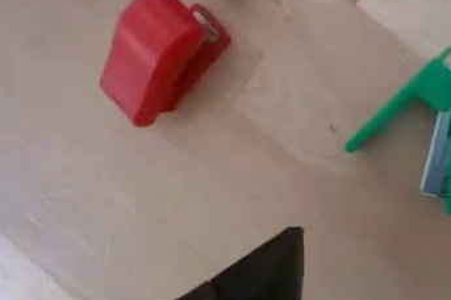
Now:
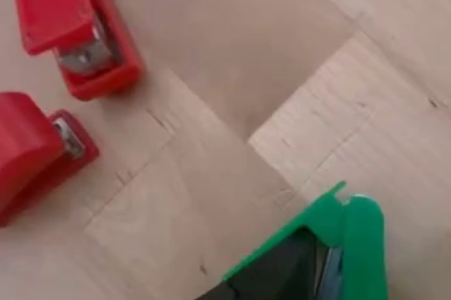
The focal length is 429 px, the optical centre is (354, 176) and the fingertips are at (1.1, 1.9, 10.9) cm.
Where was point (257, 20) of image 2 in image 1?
out of view
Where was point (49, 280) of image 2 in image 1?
[214, 150]
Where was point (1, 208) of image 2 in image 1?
[169, 94]
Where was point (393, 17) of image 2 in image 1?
out of view
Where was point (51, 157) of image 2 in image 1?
[196, 45]
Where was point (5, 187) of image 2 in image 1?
[168, 74]
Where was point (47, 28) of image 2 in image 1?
out of view
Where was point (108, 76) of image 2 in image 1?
out of view
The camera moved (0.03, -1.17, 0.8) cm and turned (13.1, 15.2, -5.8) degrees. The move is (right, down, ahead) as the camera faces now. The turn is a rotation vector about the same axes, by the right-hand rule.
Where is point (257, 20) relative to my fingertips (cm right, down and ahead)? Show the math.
Same point in image 1: out of view, so can't triangulate
Depth: about 11.8 cm
Right of the camera = (x - centre x) * depth / focal length = (257 - 354) * 11.8 / 429 = -2.7 cm
Down from the camera = (y - centre y) * depth / focal length = (20 - 176) * 11.8 / 429 = -4.3 cm
Offset = (right, down, depth) - fingertips = (-2.7, -4.3, 11.8) - (1.1, 1.9, 10.9) = (-3.8, -6.2, 0.9) cm
If I closed now, would that point be between the fingertips? no
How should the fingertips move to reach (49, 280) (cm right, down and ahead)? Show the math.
Same point in image 1: (214, 150)
Lens distortion: small
Without the rotation = (214, 150) rotated by (-13.1, -15.2, 5.8) degrees = (69, 230)
Parallax in y = 230 - 280 = -50 px
Pixels from centre = 230 - 176 = 54 px
Depth = (focal length * move down - pixels from centre * move ahead) / parallax = (429 * (-1.17) - 54 * 0.8) / (-50) = (-501.93 - 43.2) / (-50) = -545.13 / (-50) = 10.9 cm
Right of the camera = (x - centre x) * depth / focal length = (49 - 354) * 10.9 / 429 = -7.7 cm
Down from the camera = (y - centre y) * depth / focal length = (280 - 176) * 10.9 / 429 = 2.6 cm
Offset = (right, down, depth) - fingertips = (-7.7, 2.6, 10.9) - (1.1, 1.9, 10.9) = (-8.8, 0.7, 0.0) cm
If I closed now, would that point be between the fingertips? no
